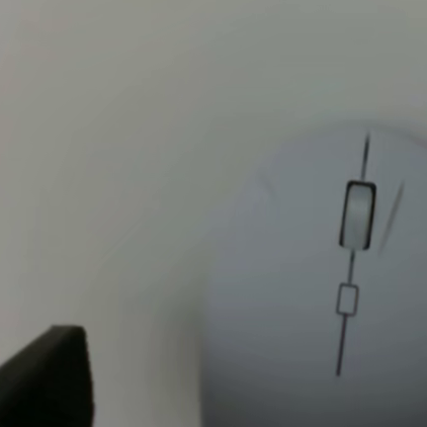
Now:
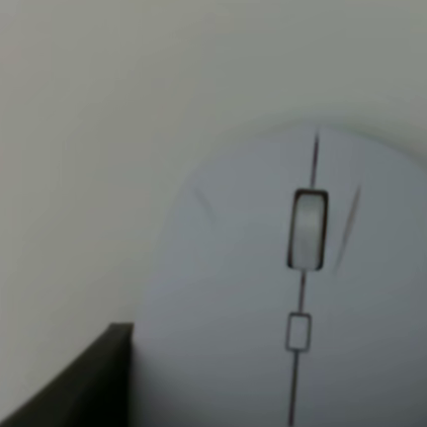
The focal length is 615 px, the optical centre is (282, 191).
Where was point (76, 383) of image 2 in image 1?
on the gripper
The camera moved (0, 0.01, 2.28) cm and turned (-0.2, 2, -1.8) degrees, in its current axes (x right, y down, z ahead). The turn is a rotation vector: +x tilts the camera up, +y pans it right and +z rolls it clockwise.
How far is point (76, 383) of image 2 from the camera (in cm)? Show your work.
In image 1: it moves with the camera, so can't triangulate
Depth ≈ 9.7 cm
